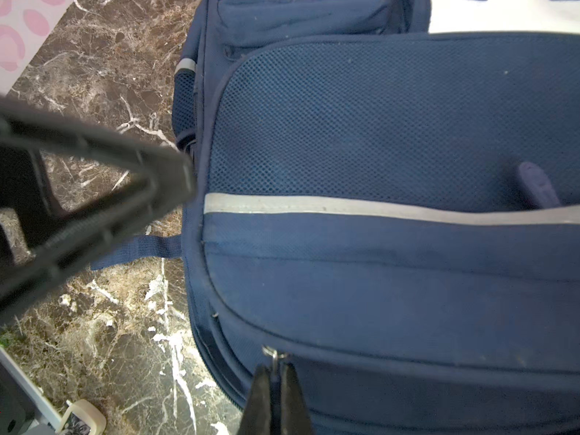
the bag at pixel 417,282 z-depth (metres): 0.10
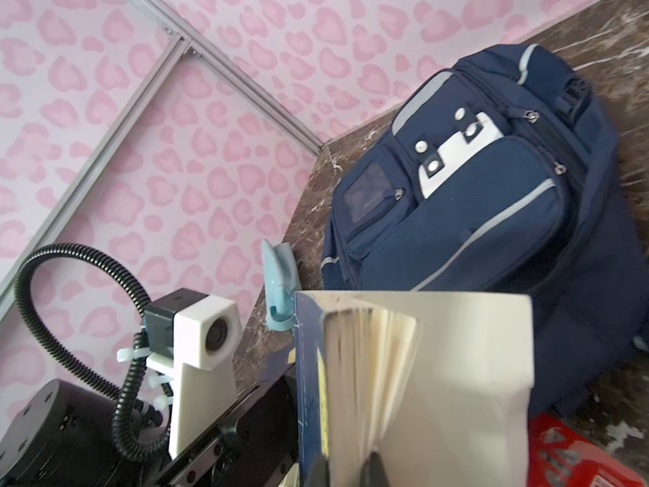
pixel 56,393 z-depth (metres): 0.22
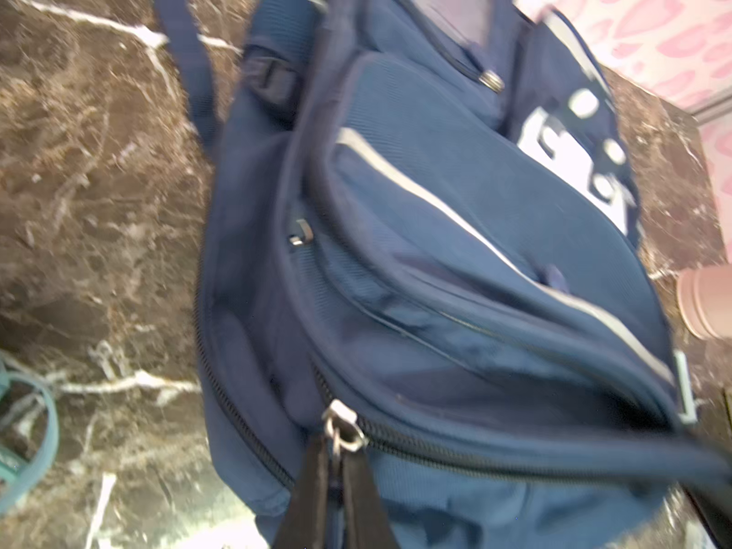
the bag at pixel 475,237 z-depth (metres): 0.15
